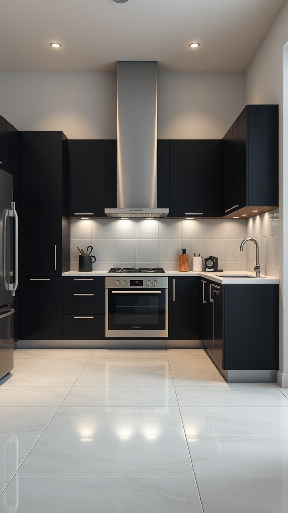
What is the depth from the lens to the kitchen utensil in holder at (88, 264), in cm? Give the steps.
Edge pixels: (78, 260), (96, 260)
Physical size parallel to the image plane ≈ 19.4 cm
Size in the image = 96 - 78 = 18 px
Focal length ≈ 430 px
Depth = focal length × physical size / size in the image = 430 × 19.4 / 18 = 463.4 cm
